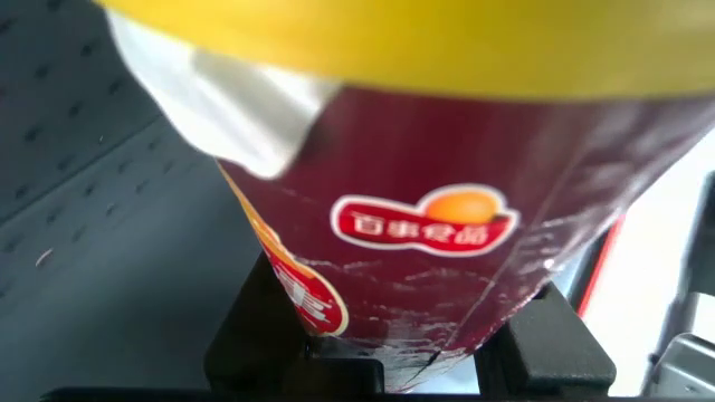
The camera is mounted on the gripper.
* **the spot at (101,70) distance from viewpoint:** 20 cm
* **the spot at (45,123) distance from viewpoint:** 20 cm
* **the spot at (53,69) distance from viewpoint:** 19 cm
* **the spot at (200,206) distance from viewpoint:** 27 cm
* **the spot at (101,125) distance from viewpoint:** 22 cm
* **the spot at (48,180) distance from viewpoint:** 21 cm
